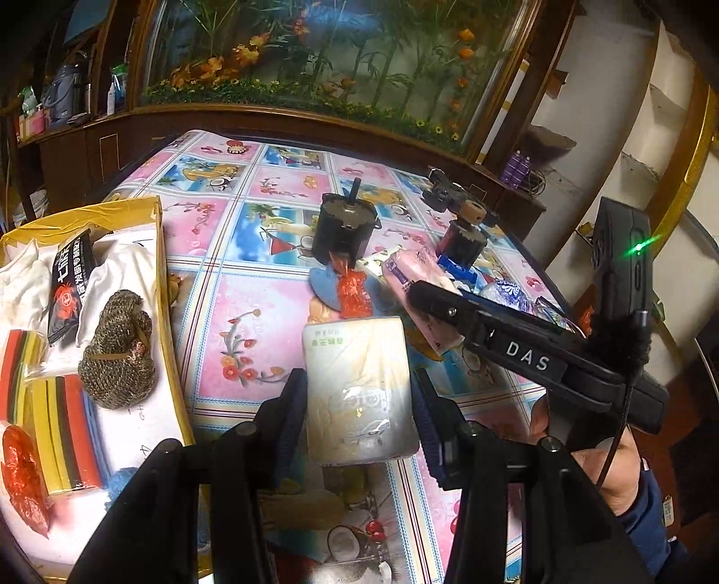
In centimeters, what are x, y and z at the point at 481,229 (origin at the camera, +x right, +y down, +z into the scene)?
(26.6, -16.0, 54.3)

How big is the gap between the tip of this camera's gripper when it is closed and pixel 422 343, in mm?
142

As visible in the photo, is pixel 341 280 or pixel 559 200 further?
pixel 559 200

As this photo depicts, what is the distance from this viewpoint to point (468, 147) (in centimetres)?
129.1

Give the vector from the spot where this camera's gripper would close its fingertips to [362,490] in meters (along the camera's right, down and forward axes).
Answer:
(0.002, 0.087, 0.019)

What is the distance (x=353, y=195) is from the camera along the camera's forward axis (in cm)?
27.0

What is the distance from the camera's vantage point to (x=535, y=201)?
4.618 feet

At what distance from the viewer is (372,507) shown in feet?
0.468

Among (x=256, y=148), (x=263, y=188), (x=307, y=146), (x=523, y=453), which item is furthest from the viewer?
(x=307, y=146)

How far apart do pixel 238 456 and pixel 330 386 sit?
0.056 m

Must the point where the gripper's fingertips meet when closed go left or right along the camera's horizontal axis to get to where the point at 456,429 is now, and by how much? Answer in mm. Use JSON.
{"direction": "right", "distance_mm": 31}

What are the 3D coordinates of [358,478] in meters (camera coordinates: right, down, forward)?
(0.000, 0.115, 0.155)

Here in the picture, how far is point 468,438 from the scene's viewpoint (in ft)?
0.235

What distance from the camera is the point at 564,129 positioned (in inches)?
45.49

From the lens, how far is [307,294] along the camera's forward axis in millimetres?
258

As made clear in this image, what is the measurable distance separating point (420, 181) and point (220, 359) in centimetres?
62.4

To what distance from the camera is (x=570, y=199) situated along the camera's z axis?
1241mm

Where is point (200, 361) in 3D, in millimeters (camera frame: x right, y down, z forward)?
(-117, 43, 177)

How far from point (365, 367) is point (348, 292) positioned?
4.86 inches

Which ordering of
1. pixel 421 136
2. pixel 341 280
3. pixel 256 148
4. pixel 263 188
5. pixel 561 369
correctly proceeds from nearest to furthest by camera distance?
pixel 561 369, pixel 341 280, pixel 263 188, pixel 256 148, pixel 421 136

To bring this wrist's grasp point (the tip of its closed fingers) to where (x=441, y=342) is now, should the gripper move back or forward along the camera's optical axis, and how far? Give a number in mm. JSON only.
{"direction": "forward", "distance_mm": 50}

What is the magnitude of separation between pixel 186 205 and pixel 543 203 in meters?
1.916

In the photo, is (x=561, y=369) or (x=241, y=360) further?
(x=241, y=360)

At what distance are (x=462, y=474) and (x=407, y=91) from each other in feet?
5.004

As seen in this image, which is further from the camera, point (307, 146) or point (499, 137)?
point (499, 137)

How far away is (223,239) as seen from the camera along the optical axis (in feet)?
0.899

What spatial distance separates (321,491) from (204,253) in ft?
0.793
